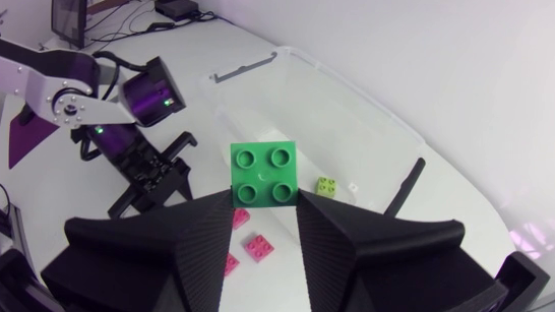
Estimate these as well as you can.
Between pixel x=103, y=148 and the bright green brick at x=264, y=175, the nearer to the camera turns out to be the bright green brick at x=264, y=175.
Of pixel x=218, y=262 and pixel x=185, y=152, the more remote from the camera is pixel x=185, y=152.
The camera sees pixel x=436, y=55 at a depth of 39 centimetres.
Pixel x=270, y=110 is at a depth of 44 centimetres.
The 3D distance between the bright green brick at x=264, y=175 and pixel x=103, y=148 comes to 22 centimetres.
